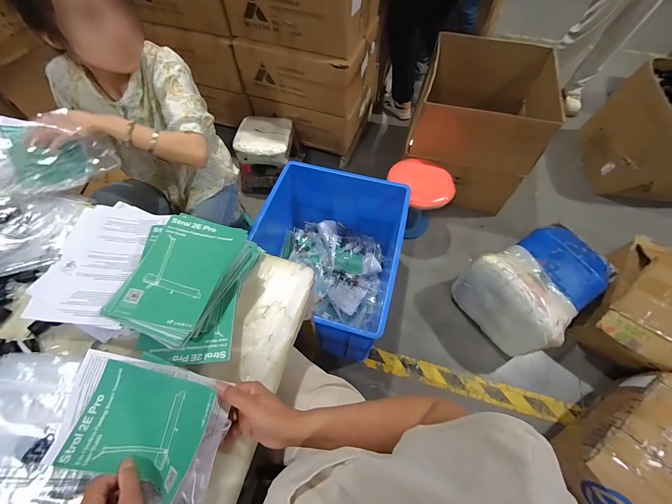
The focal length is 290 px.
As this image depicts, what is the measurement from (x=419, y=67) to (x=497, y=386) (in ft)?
6.585

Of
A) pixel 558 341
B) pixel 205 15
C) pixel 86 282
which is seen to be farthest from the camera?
pixel 205 15

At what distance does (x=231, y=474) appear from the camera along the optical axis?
404mm

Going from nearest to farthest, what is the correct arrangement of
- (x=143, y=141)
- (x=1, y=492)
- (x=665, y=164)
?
(x=1, y=492), (x=143, y=141), (x=665, y=164)

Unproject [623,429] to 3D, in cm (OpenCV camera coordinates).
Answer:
(85.1, 52.5, 87.1)

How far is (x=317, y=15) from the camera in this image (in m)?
1.089

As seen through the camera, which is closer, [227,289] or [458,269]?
[227,289]

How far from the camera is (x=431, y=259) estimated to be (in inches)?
53.76

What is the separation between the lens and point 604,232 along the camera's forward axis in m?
1.499

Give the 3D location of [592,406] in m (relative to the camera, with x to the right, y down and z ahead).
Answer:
(0.895, 0.541, 1.028)

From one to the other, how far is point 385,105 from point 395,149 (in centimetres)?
33.4

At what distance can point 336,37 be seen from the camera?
1123 mm

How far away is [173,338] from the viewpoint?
38.9 cm

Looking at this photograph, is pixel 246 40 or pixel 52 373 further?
pixel 246 40

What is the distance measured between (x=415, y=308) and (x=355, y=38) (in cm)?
113.7

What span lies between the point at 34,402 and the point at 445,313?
126.3 centimetres

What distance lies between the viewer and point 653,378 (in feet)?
3.152

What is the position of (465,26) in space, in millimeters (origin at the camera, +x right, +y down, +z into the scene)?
(803, -1391, 1819)

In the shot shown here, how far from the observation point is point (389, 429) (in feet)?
1.257

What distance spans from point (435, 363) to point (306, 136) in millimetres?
1276

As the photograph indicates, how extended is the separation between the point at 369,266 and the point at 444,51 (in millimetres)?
1195

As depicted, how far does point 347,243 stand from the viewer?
1.303 m

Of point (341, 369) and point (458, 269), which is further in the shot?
point (458, 269)
